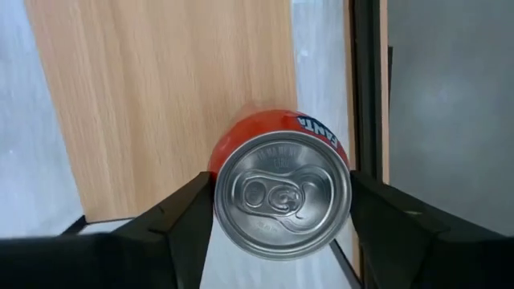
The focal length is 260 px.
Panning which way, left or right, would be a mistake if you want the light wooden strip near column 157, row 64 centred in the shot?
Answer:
Right
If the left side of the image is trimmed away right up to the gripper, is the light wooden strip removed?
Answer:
Yes
